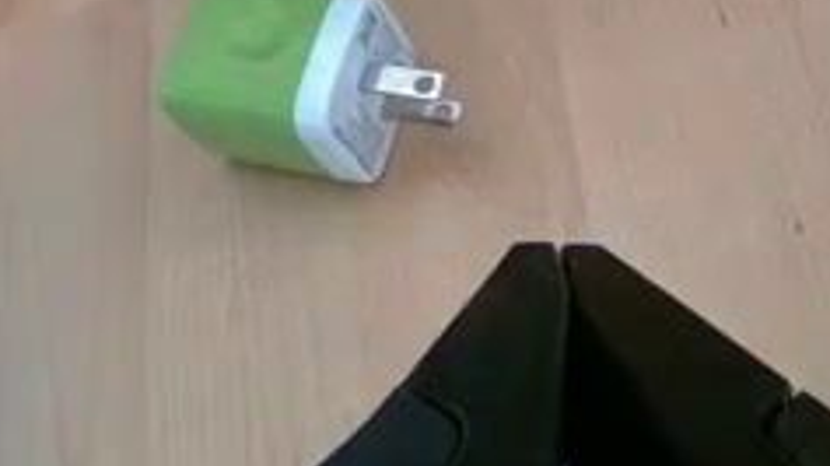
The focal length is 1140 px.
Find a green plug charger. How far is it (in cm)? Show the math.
Location: (292, 82)
Edges: (166, 53), (459, 106)
Size in pixels = √((459 − 166)² + (106 − 53)²) = 298 px
Actual size ≈ 5.9 cm
Depth = focal length × actual size ÷ size in pixels = 1140 × 5.9 ÷ 298 = 22.6 cm
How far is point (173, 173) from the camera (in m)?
0.251
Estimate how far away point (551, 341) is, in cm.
8.3
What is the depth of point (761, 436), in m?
0.068
